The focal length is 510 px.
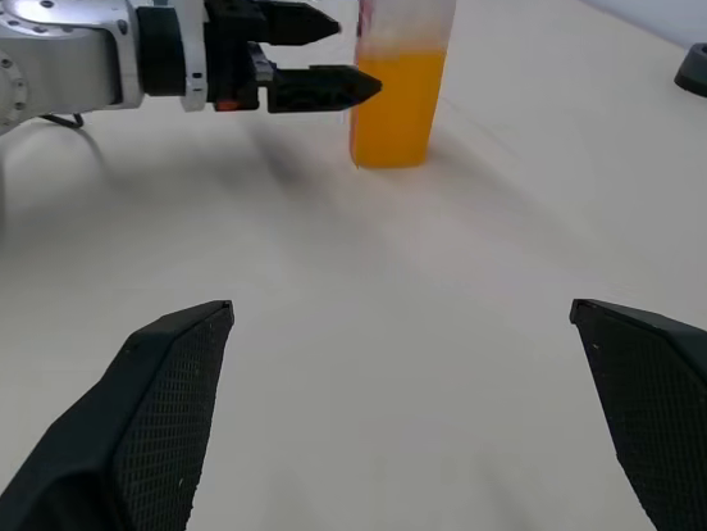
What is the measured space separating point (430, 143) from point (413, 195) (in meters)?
0.073

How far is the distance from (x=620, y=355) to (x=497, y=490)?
0.420 ft

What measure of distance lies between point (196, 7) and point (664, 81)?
0.487 m

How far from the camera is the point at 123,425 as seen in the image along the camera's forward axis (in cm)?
6.0

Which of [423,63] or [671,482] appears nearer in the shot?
[671,482]

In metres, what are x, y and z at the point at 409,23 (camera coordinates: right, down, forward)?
(0.032, -0.139, 0.291)

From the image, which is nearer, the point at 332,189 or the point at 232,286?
the point at 232,286

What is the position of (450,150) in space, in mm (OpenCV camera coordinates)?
(72, -85, 379)

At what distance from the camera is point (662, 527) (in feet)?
0.241

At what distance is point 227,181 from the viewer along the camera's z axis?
33.0 cm

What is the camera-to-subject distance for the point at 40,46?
0.807 ft

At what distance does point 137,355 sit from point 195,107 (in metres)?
0.251

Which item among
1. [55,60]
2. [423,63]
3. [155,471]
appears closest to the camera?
[155,471]

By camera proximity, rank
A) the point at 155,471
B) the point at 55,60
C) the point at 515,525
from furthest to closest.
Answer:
the point at 55,60, the point at 515,525, the point at 155,471

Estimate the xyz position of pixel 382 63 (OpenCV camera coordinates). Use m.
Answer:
(0.017, -0.121, 0.304)

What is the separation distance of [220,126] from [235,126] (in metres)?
0.010

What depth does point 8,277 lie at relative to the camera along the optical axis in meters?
0.258

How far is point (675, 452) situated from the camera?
0.071 m

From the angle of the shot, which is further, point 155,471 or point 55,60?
point 55,60

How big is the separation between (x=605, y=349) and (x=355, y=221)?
0.226 meters

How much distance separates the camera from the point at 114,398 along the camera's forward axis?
6.4 centimetres

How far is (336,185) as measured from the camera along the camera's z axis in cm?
33.6

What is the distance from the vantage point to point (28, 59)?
24.7cm
